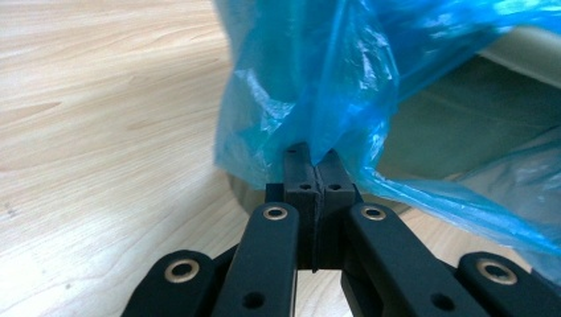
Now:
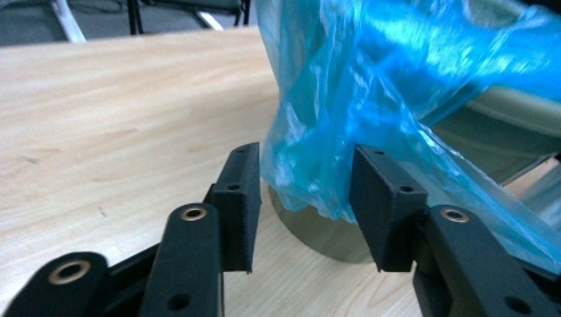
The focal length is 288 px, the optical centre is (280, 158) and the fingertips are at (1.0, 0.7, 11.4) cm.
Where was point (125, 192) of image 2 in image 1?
[42, 182]
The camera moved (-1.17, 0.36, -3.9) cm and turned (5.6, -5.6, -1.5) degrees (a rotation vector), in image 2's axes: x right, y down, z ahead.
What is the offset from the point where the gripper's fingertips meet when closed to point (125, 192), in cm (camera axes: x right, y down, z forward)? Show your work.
Match in image 1: (42, 182)
Lens distortion: small
With the camera's turn undone = (42, 182) rotated by (-5.6, 5.6, 1.5) degrees = (83, 202)
Disparity in x = 83 - 125 = -42 px
Pixels from centre = 83 - 280 = -197 px
Depth = (focal length × move right - pixels from centre × move ahead) / disparity = (288 × (-1.17) - (-197) × (-3.9)) / (-42) = (-336.96 - 768.3) / (-42) = -1105.26 / (-42) = 26.3 cm
Right of the camera = (x - centre x) × depth / focal length = (125 - 280) × 26.3 / 288 = -14.2 cm
Down from the camera = (y - centre y) × depth / focal length = (192 - 158) × 26.3 / 288 = 3.1 cm
Offset = (right, down, depth) - fingertips = (-14.2, 3.1, 26.3) - (1.0, 0.7, 11.4) = (-15.2, 2.4, 14.9) cm
Would the fingertips close on that exact spot? no
